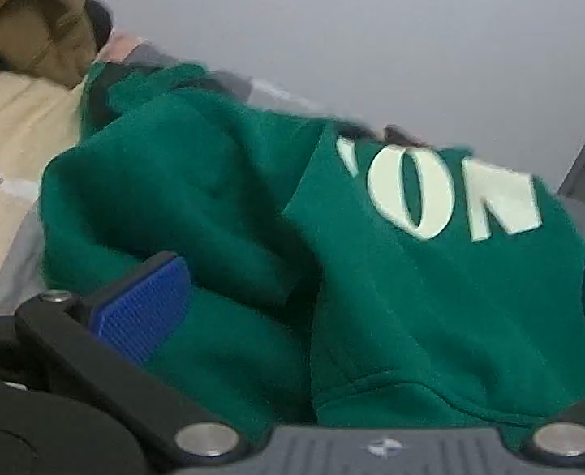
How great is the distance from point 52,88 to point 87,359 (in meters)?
0.615

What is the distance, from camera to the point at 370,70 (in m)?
1.810

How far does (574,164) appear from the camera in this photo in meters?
2.031

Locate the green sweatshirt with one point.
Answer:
(389, 258)

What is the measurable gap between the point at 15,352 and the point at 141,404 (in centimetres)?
3.7

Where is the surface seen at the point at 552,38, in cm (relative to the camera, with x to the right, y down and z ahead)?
(83.3, -63.1, 176.6)

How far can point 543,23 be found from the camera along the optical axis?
1737 mm

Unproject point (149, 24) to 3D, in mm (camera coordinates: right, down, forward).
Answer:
(-439, -611, 1703)

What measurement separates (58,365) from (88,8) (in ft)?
2.248

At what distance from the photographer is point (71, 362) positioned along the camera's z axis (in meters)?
0.084

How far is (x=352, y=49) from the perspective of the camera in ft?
5.815

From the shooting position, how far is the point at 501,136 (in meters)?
1.950

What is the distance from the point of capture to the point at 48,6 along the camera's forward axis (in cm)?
61.7

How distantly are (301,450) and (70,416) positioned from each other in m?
0.028

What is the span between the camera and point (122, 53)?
730 mm
